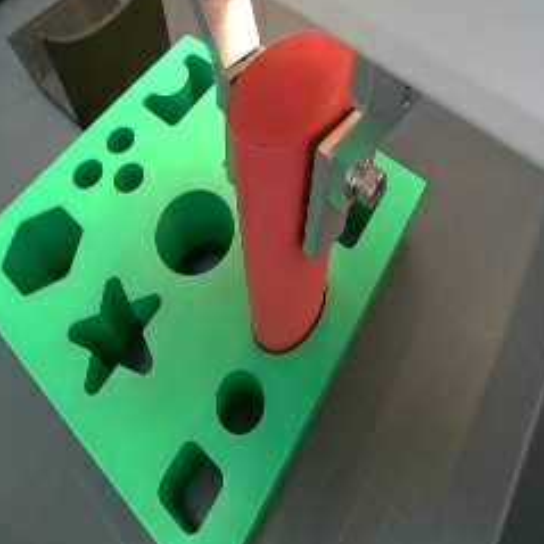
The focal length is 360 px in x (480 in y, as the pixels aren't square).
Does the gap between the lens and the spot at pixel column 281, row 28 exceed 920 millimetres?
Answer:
no
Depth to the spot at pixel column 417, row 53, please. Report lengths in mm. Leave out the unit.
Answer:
66
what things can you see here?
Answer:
a green board with shaped holes, a red cylinder-like piece, metal gripper fingers, a dark block with a curved cutout and a grey surface.
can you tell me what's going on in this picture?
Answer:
a metal gripper is holding a red cylinder-like piece at an oval hole in a green board full of differently shaped holes, on a grey surface.
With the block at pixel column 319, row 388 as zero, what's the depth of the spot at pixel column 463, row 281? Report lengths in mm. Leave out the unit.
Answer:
80
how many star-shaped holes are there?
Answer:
there is one star-shaped hole.
